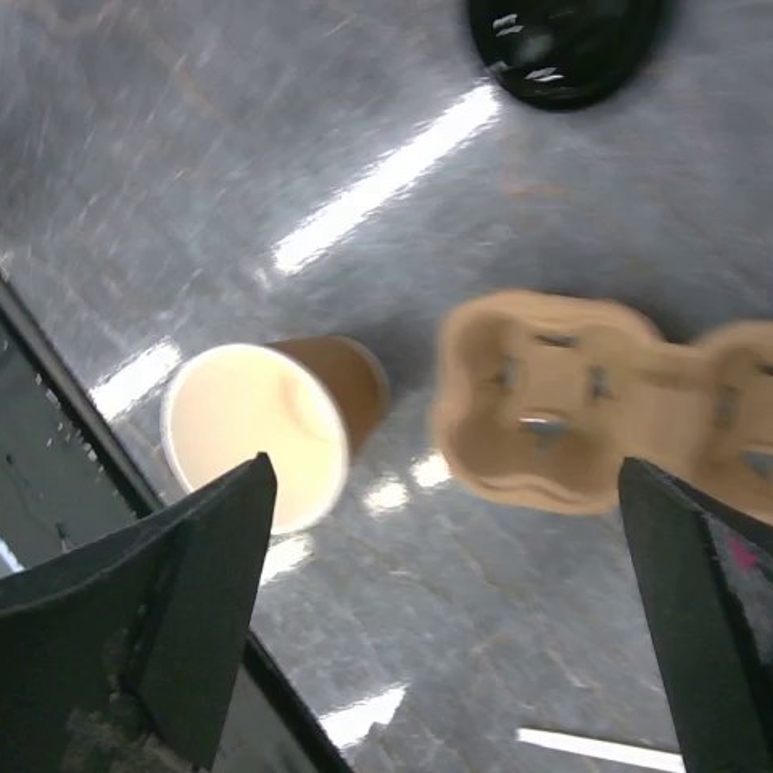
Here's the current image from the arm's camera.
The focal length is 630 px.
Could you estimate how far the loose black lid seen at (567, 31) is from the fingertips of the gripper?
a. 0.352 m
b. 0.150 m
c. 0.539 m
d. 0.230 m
d
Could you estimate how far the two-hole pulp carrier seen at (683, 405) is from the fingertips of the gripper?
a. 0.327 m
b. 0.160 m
b
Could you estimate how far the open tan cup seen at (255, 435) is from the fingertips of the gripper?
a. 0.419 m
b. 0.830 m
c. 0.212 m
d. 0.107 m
c
